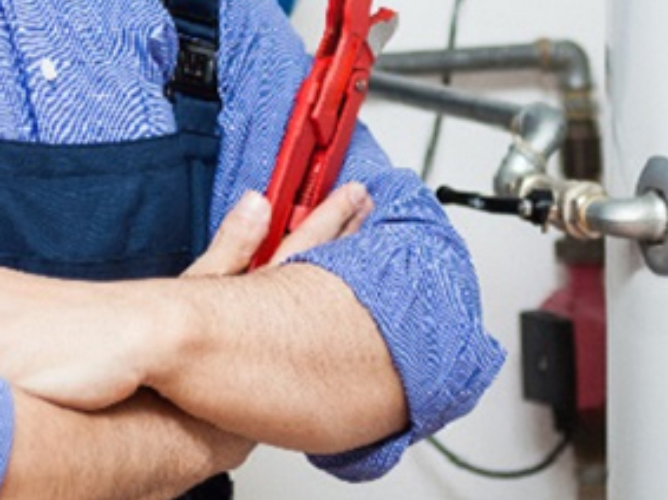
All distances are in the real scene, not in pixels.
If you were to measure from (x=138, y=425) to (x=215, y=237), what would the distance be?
0.15 m

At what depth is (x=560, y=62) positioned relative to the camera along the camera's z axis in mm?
1930

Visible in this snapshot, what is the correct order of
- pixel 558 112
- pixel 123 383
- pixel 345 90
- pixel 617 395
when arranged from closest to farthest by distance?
pixel 123 383, pixel 345 90, pixel 617 395, pixel 558 112

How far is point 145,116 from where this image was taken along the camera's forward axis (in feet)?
3.66

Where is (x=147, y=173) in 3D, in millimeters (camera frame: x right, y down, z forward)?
(-101, -42, 1086)

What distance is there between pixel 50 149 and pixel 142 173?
59 millimetres

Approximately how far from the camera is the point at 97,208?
1065 millimetres

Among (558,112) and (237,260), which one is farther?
(558,112)

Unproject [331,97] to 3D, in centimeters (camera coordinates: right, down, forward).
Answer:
(0, -9, 116)

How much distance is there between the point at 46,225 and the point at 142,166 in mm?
69

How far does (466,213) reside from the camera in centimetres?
197

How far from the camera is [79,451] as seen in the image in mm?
973

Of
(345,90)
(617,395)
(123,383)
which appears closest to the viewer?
(123,383)

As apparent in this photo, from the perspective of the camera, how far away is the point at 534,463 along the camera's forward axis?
6.65 ft

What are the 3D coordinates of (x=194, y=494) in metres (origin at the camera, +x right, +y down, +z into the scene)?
(-0.08, 0.14, 1.13)

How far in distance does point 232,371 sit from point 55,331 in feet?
0.32

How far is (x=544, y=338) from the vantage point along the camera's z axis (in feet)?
6.36

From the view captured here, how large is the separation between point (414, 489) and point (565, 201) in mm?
697

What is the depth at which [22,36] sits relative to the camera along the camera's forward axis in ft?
3.54

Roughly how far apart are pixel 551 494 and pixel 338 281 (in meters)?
1.00

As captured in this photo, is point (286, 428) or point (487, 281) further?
point (487, 281)

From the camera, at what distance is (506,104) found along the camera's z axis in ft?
5.81

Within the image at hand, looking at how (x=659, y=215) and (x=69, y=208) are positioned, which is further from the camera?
(x=659, y=215)
